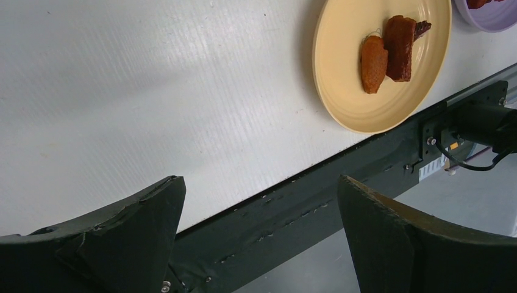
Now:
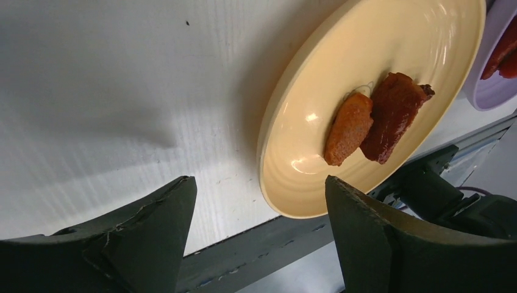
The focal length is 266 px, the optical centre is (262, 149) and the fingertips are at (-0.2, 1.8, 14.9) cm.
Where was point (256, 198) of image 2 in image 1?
[325, 128]
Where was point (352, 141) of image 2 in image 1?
[378, 69]
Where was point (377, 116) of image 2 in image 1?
[390, 47]
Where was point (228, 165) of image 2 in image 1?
[300, 99]
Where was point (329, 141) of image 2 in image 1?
[362, 74]
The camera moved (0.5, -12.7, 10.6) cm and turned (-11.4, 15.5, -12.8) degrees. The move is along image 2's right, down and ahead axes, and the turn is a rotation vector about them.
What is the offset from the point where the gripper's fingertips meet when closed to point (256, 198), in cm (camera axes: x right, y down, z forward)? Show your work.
In image 1: (325, 128)
Lens distortion: small
Corrected for the turn = (325, 128) rotated by (11.4, -15.5, 12.8) degrees = (262, 81)
Parallax in y = 81 - 198 = -117 px
Pixels from centre = 81 - 149 = -68 px
Depth = (focal length × move down - pixels from centre × move ahead) / parallax = (266 × (-12.7) - (-68) × 10.6) / (-117) = (-3378.2 - (-720.8)) / (-117) = -2657.4 / (-117) = 22.7 cm
Right of the camera = (x - centre x) × depth / focal length = (256 - 262) × 22.7 / 266 = -0.5 cm
Down from the camera = (y - centre y) × depth / focal length = (198 - 149) × 22.7 / 266 = 4.2 cm
Offset = (right, down, depth) - fingertips = (-0.5, 4.2, 22.7) - (-0.2, 1.8, 14.9) = (-0.3, 2.4, 7.8) cm
Between the fingers? no
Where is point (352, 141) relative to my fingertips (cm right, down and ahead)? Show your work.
In image 1: (378, 69)
Lens distortion: small
Corrected for the turn = (378, 69) rotated by (11.4, -15.5, 12.8) degrees = (325, 37)
Parallax in y = 37 - 141 = -104 px
Pixels from centre = 37 - 149 = -112 px
Depth = (focal length × move down - pixels from centre × move ahead) / parallax = (266 × (-12.7) - (-112) × 10.6) / (-104) = (-3378.2 - (-1187.2)) / (-104) = -2191 / (-104) = 21.1 cm
Right of the camera = (x - centre x) × depth / focal length = (352 - 262) × 21.1 / 266 = 7.1 cm
Down from the camera = (y - centre y) × depth / focal length = (141 - 149) × 21.1 / 266 = -0.6 cm
Offset = (right, down, depth) - fingertips = (7.1, -0.6, 21.1) - (-0.2, 1.8, 14.9) = (7.3, -2.4, 6.2) cm
Between the fingers? no
